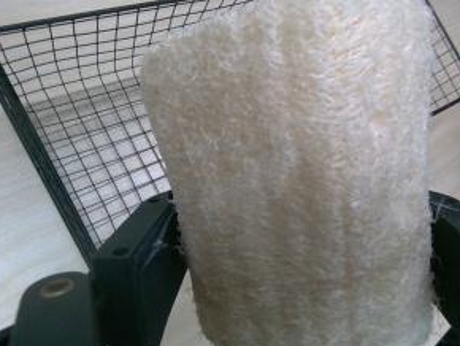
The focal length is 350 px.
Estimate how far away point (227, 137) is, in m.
0.06
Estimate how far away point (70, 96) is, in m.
0.25
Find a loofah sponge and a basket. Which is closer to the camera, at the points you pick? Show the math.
Loofah sponge: pixel (286, 88), depth: about 5.7 cm
Basket: pixel (65, 100), depth: about 25.2 cm
Compare the depths: 5.7 < 25.2
Closer: loofah sponge
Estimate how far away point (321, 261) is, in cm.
6.6
